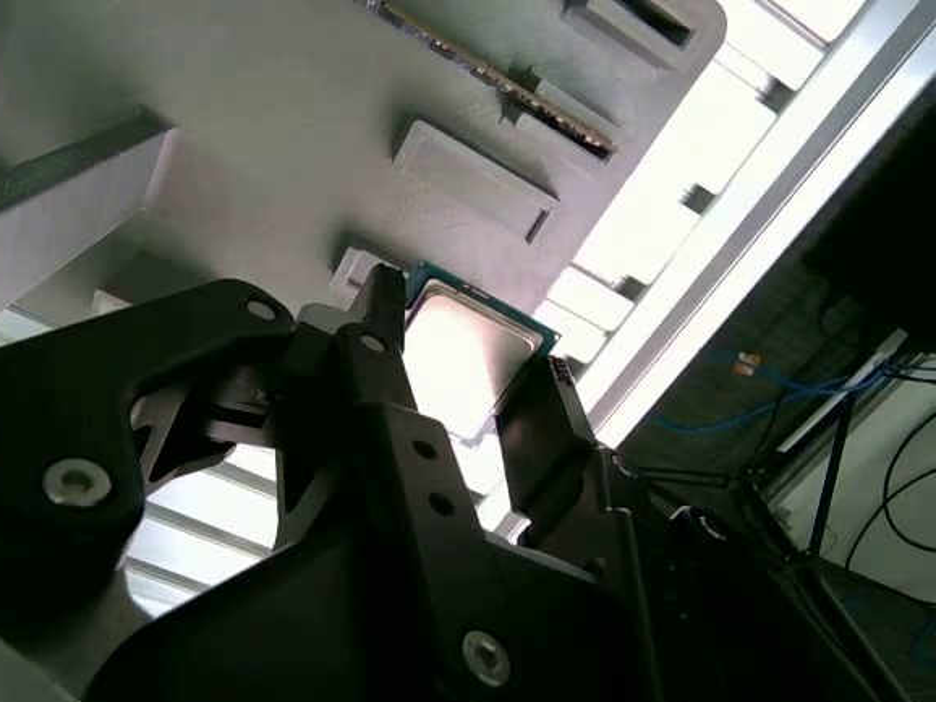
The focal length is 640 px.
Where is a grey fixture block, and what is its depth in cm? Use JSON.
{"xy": [429, 154], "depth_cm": 20.9}
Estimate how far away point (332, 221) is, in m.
0.230
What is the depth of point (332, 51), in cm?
20.2
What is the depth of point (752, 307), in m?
1.203
